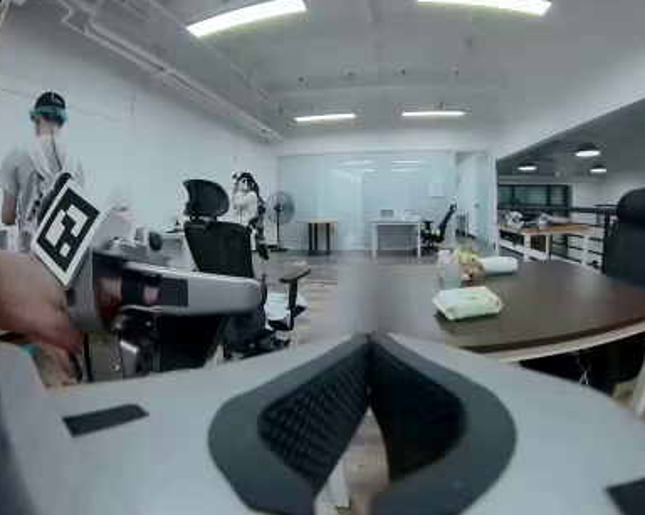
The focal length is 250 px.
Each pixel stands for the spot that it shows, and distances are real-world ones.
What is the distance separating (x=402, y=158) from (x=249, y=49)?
3782 millimetres

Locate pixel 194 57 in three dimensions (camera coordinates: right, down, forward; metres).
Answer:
(-2.117, -2.891, 3.012)

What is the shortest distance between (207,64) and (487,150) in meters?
5.912

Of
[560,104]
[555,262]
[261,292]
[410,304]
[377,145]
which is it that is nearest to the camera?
[261,292]

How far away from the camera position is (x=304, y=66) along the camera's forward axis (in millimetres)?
3728

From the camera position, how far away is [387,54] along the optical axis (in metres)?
3.226

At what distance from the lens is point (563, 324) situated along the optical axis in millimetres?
479

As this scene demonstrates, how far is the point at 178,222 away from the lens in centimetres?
364.2

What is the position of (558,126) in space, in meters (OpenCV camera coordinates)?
(3.414, -1.813, 2.358)

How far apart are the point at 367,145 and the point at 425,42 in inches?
105.76

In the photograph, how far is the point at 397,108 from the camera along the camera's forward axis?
4949mm

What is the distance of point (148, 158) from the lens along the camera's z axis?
3.015m

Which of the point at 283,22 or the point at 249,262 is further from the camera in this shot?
the point at 283,22

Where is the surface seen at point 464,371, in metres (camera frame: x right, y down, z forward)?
(0.043, 0.038, 0.071)

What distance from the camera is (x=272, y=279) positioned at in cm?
407.5

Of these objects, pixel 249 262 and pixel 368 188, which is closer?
pixel 249 262

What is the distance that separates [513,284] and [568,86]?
359.8 centimetres

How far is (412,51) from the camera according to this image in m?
3.040

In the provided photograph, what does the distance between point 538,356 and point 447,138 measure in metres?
5.681

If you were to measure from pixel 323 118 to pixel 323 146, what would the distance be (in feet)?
2.556

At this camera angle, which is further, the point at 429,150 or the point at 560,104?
the point at 429,150

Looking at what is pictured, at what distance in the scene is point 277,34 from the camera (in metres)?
2.896

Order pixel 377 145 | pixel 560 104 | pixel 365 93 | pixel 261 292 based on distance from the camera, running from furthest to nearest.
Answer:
pixel 377 145
pixel 365 93
pixel 560 104
pixel 261 292
